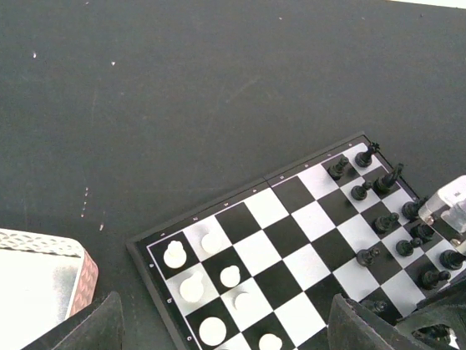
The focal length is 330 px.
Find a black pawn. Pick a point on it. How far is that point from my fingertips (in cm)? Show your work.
Where the fingertips would meet: at (227, 315), depth: about 9.6 cm
Black pawn: at (383, 184), depth: about 32.7 cm
Ahead = object depth - fingertip depth = 32.7 - 9.6 = 23.1 cm
Right of the fingertips: about 15.8 cm
Down from the fingertips: about -5.2 cm
Straight-line distance = sqrt(ahead^2 + right^2 + down^2) = sqrt(23.1^2 + 15.8^2 + (-5.2)^2) = 28.5 cm
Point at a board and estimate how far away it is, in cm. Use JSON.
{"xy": [294, 229], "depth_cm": 29.7}
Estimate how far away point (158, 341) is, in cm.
25.1
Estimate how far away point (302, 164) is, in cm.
33.5
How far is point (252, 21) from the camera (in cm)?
45.5
